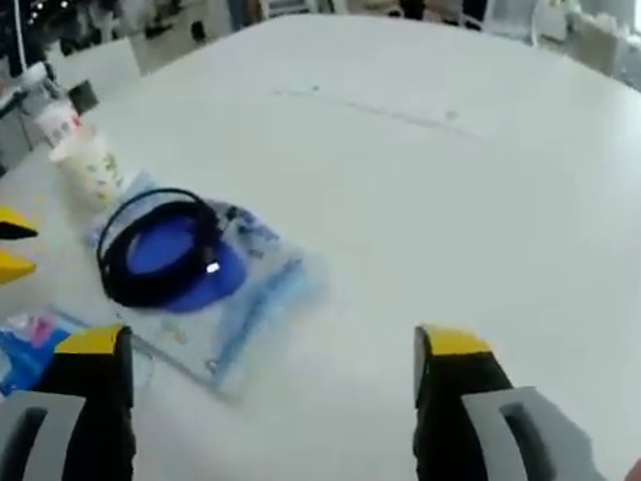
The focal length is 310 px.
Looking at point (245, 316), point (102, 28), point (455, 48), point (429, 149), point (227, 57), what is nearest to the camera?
point (245, 316)

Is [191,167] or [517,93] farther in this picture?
[517,93]

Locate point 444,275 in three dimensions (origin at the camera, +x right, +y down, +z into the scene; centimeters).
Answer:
(8.9, 2.7, 20.6)

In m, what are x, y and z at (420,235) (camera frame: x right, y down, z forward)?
(0.078, -0.002, 0.231)

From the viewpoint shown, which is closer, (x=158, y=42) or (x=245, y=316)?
(x=245, y=316)

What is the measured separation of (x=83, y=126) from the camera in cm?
26.4

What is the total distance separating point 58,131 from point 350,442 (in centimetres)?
41.8

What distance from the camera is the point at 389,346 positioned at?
179mm

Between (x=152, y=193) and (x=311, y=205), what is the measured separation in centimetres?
14.4

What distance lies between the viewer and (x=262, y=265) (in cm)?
21.4

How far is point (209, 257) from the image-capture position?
20.4 centimetres

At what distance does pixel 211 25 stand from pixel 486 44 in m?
4.73

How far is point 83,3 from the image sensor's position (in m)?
2.72

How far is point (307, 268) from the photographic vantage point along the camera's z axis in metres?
0.19

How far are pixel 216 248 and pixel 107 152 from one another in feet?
0.60

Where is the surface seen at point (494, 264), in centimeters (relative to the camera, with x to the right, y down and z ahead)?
(13.2, 2.2, 20.7)

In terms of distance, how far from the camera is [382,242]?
0.755 ft

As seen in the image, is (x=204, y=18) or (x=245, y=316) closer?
(x=245, y=316)

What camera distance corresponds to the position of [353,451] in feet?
0.46

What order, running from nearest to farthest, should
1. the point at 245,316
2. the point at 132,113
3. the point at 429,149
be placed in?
the point at 245,316
the point at 429,149
the point at 132,113

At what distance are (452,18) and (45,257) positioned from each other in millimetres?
2652

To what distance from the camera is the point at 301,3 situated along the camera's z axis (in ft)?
7.23

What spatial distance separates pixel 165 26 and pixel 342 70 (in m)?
5.54
